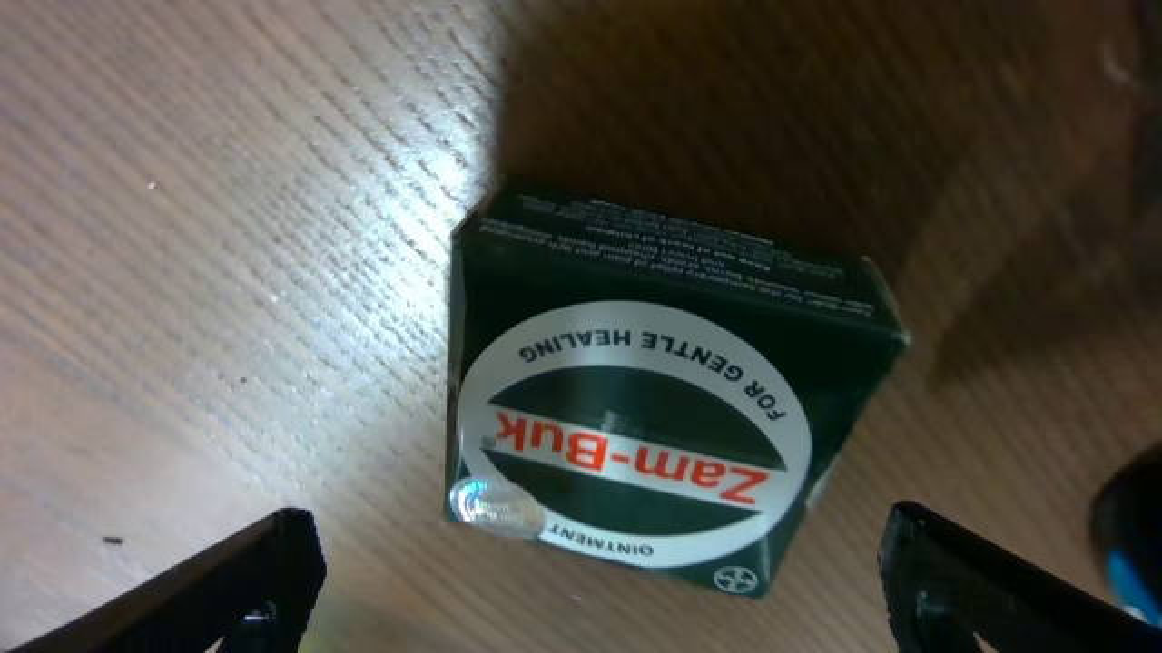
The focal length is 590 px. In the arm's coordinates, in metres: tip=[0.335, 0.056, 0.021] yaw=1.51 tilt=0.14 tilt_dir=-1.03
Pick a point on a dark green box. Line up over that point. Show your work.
Dark green box: pixel (676, 347)
Spot straight below the gripper: (584, 507)
Offset right in the image: about 0.012 m
Offset up in the image: about 0.034 m
Image right, in the arm's axes = (cos(yaw), sin(yaw)) = (cos(1.51), sin(1.51)) = (0.061, 0.998)
Image up, in the arm's axes = (-sin(yaw), cos(yaw)) = (-0.998, 0.061)
Move = offset right * image right + offset up * image up = 0.012 * (0.061, 0.998) + 0.034 * (-0.998, 0.061) = (-0.033, 0.014) m
Target = tip + move = (0.335, 0.056) + (-0.033, 0.014) = (0.302, 0.070) m
Length of the move = sqrt((-0.033)^2 + 0.014^2) = 0.036 m
Lined up already (within 0.02 m)? 0.036 >= 0.02, so no
